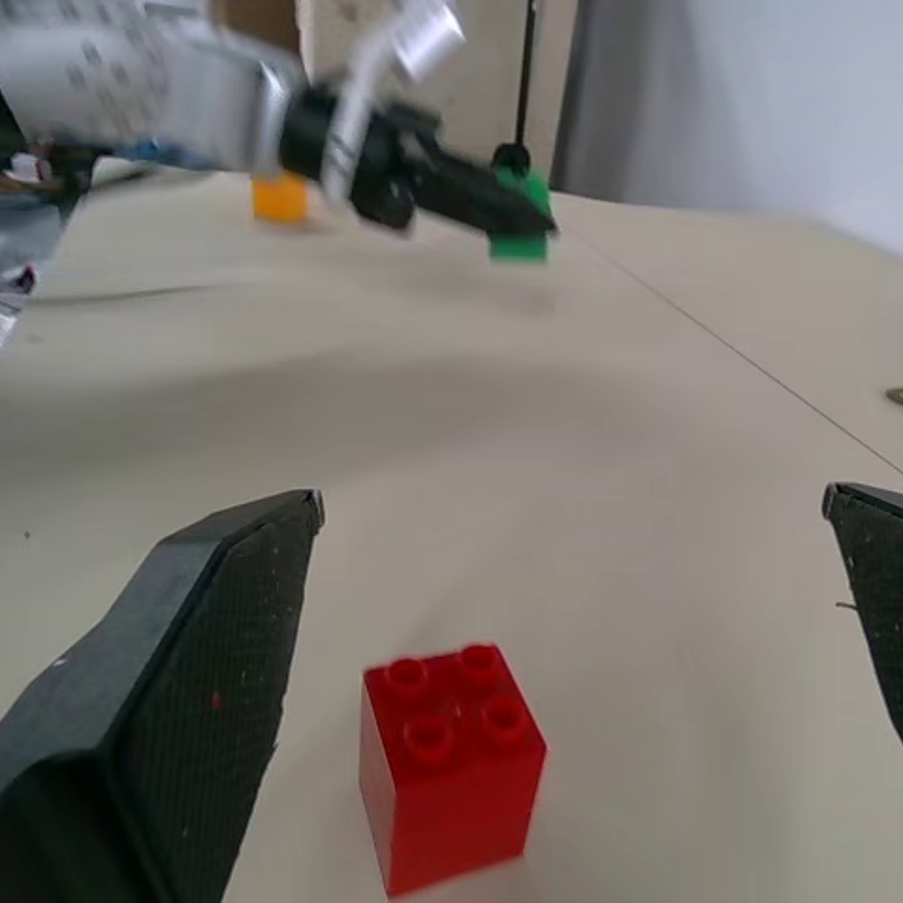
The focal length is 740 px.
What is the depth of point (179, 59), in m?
0.317
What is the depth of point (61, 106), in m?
0.310
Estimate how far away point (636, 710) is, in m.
0.207
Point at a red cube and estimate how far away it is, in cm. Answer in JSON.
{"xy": [452, 747], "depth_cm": 14.6}
